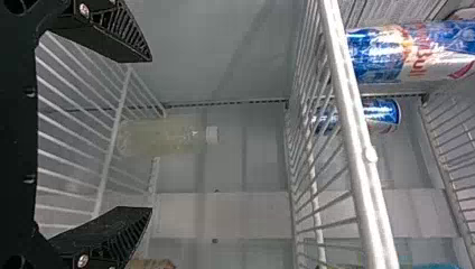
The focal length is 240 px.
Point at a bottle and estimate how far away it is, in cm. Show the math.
Pixel: (174, 135)
Edge pixels: (117, 140), (217, 130)
Apparent size = sqrt((217 - 117)^2 + (140 - 130)^2) = 100 px
True size: about 15.3 cm
Distance = focal length * true size / apparent size = 240 * 15.3 / 100 = 36.7 cm
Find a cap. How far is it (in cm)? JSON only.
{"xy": [212, 129], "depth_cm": 37.4}
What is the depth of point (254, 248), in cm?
45.3
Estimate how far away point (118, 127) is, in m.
0.36
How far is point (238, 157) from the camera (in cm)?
52.4
